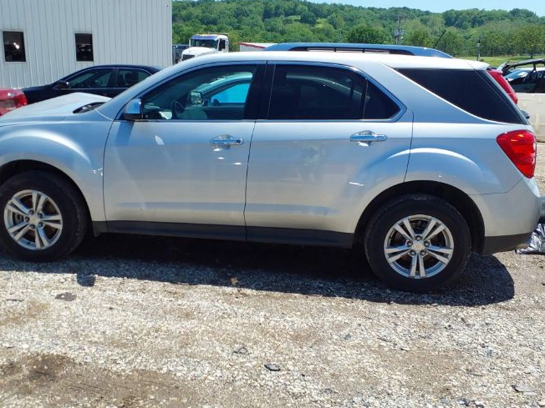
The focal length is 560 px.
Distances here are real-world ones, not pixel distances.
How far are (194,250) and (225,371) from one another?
2.16m

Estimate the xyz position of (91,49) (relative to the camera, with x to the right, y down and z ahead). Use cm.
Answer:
(-594, -508, 1833)

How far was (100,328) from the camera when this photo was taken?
3655 millimetres

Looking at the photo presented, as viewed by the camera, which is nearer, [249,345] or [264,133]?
[249,345]

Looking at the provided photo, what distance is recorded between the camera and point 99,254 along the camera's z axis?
5055 millimetres

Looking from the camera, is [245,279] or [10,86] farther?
[10,86]

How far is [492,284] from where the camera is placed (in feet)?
15.8

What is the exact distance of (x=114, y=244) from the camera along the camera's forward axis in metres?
5.36

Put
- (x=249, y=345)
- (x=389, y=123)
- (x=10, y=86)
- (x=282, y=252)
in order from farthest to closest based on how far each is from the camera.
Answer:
(x=10, y=86), (x=282, y=252), (x=389, y=123), (x=249, y=345)

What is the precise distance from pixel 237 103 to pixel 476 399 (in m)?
2.76

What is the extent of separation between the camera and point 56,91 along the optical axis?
11715 mm

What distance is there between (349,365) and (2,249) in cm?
341

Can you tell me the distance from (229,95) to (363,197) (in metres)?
1.40

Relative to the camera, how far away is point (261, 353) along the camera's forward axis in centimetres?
346

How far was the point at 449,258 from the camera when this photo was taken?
4.36 m

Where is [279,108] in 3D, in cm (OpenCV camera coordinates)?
(5, -76, 446)

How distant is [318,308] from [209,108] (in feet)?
6.00

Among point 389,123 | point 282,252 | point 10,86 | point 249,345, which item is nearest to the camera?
point 249,345

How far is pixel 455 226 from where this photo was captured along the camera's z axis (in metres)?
4.30

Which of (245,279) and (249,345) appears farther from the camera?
(245,279)

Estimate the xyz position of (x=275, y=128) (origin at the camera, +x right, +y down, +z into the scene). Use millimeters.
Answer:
(21, -585, 4386)

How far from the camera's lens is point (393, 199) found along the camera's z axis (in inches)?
171

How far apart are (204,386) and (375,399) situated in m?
0.94
